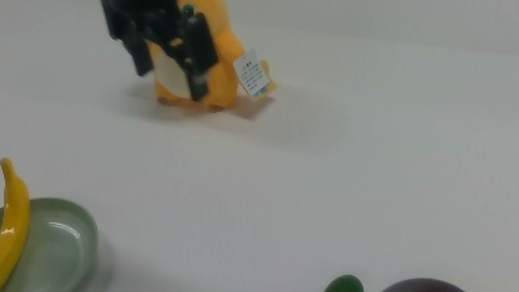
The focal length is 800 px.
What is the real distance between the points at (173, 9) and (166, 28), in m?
0.020
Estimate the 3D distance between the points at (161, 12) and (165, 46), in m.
0.037
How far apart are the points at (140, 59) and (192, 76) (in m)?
0.094
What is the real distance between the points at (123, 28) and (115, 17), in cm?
2.3
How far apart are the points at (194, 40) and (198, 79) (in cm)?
5.6
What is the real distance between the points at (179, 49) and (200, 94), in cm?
5.4
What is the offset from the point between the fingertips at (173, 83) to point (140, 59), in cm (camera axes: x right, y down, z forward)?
-3.8, -2.6, 1.4
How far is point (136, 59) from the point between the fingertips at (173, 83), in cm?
5.0
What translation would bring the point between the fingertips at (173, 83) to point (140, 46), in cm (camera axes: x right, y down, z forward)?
-3.7, -4.0, 0.8
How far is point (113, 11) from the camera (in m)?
0.852
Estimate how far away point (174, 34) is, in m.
0.811
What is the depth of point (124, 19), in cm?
88.7
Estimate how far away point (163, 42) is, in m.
0.802
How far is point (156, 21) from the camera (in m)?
0.802
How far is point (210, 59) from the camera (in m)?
0.799
